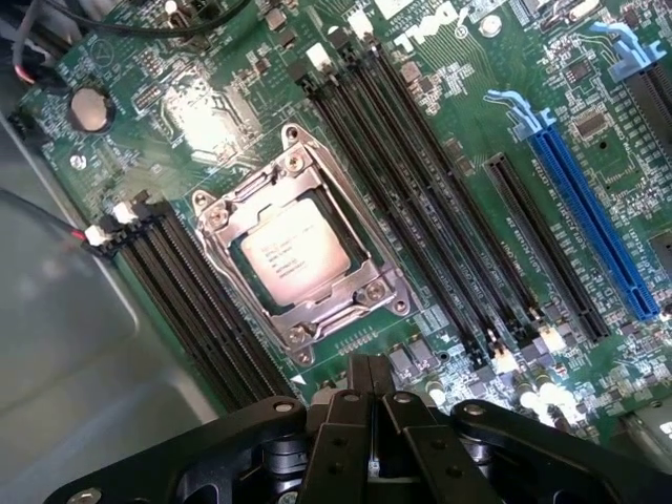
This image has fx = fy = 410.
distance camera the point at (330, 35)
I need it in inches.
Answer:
6.4 inches
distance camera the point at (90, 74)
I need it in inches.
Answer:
8.0 inches
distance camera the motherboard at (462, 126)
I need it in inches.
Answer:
7.0 inches
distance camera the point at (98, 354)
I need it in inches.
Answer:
7.4 inches
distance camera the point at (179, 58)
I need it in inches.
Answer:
7.6 inches
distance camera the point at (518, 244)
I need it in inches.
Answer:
7.2 inches
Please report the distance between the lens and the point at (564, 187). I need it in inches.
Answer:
6.6 inches
